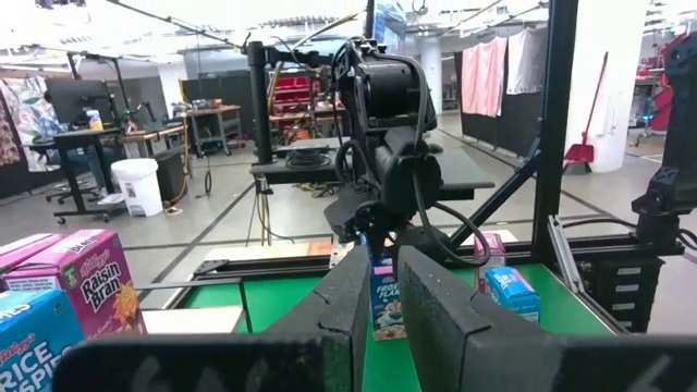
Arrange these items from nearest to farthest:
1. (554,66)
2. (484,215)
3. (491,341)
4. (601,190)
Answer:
(491,341)
(554,66)
(484,215)
(601,190)

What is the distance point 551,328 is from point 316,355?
2.030 feet

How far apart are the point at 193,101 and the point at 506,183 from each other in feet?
17.979

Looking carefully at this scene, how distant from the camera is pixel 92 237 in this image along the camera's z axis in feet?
0.982

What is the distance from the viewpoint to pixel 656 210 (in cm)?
68.9

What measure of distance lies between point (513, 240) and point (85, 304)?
0.794 m

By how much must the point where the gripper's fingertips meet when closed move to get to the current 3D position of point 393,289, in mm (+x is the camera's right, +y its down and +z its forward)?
(51, 112, 407)

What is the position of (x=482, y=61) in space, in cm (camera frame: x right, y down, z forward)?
(180.7, -189.7, 482.6)

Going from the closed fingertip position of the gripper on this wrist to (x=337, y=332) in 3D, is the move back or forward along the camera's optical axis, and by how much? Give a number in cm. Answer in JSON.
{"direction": "back", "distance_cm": 5.2}

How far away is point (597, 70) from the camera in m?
3.672

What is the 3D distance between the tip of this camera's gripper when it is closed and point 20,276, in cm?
28.8

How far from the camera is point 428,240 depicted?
395 mm

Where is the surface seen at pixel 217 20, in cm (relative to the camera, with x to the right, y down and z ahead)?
(-187.9, -250.5, 489.0)

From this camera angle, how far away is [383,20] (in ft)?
3.229

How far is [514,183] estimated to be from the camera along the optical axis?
681mm

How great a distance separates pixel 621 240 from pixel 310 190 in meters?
3.504

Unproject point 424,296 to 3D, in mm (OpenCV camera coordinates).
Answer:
(16, 22, 78)

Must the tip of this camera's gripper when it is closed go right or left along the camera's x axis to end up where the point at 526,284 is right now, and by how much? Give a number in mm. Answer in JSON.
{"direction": "right", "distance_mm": 205}

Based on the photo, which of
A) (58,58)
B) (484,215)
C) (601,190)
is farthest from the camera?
(58,58)

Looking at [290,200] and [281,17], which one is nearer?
[290,200]

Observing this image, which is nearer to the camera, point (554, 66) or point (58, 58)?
point (554, 66)

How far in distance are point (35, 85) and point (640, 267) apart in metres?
6.236

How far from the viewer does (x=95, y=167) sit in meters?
3.784

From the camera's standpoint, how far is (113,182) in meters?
3.978

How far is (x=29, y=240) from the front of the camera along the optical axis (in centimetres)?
30.3

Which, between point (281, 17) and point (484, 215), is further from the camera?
point (281, 17)

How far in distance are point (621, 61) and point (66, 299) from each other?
4.732 meters
